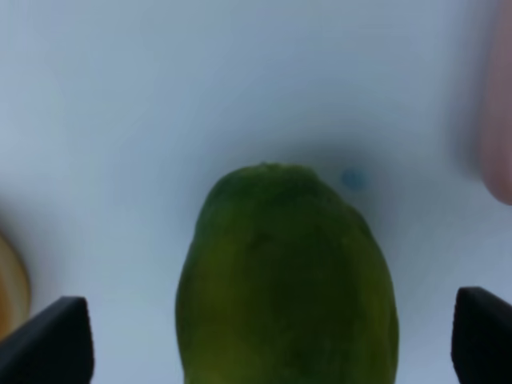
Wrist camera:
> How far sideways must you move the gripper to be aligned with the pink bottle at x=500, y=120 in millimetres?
Right by 71 mm.
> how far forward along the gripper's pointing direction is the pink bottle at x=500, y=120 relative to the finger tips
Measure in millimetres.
Approximately 48 mm.
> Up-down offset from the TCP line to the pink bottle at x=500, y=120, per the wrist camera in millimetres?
Up by 38 mm.
